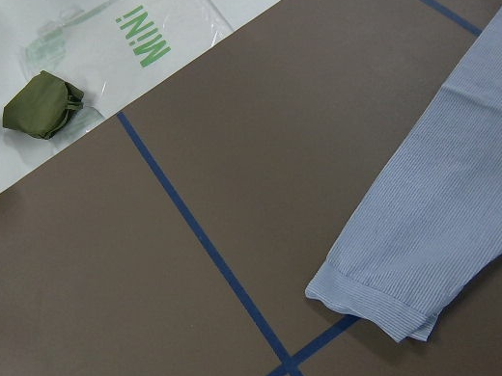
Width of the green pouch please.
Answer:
10.8 cm
